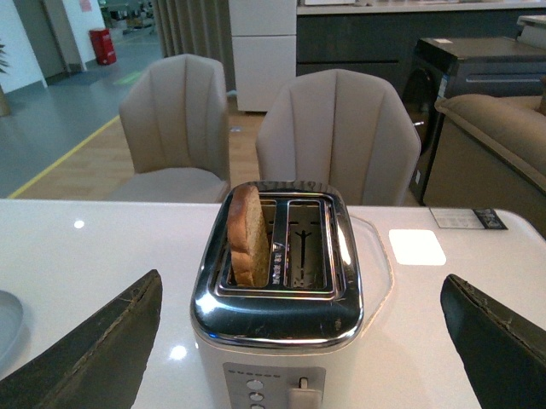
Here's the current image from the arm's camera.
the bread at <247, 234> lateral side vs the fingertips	left
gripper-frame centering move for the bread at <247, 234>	left: 1.3 inches and down: 4.7 inches
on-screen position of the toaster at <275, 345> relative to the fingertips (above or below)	below
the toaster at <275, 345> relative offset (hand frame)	left: 0.2 inches, down: 6.2 inches and forward: 3.9 inches
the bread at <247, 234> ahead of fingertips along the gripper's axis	7.9 inches
